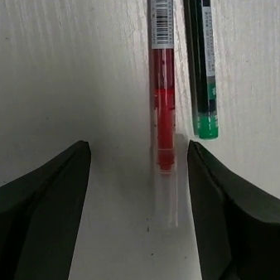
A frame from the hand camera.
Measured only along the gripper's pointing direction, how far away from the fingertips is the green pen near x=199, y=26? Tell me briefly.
3.7 cm.
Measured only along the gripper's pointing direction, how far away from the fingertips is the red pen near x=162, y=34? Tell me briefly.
3.4 cm.
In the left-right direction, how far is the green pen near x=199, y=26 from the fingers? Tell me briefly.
Looks like 2.7 cm to the right.
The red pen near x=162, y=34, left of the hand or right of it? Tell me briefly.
Should be right.
